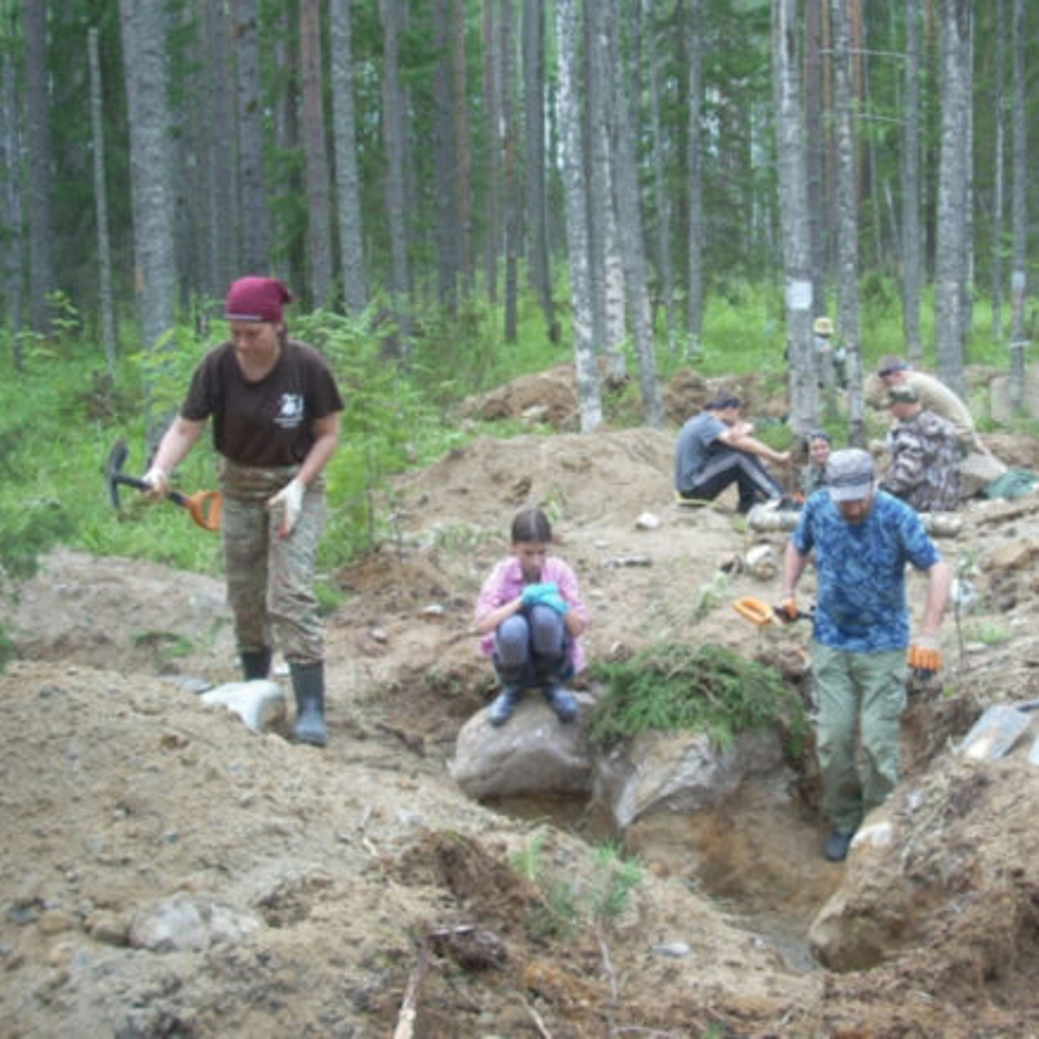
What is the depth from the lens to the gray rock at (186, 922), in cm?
360.4
